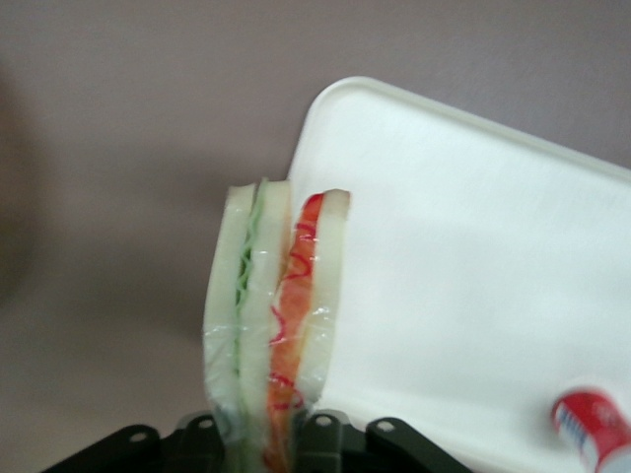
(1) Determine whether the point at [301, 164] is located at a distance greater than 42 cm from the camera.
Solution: no
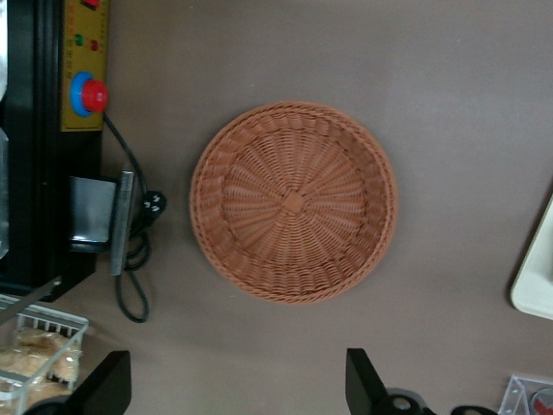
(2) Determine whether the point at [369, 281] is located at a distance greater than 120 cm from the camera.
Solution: no
